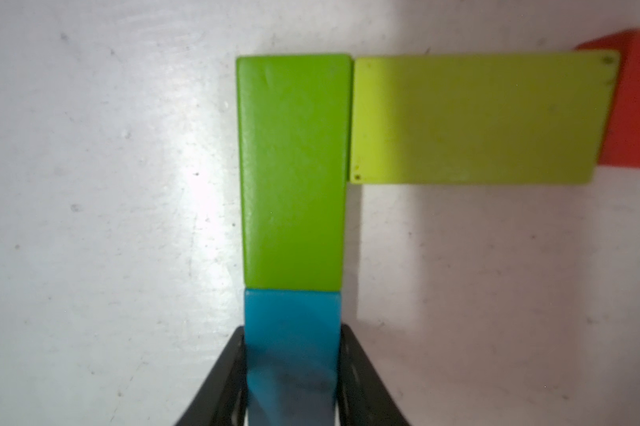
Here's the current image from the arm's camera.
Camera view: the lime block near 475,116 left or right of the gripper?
Right

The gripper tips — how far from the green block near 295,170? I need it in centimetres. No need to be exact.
Around 6 cm

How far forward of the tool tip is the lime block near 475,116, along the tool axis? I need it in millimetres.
Around 5 mm

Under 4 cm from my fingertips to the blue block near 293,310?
Yep

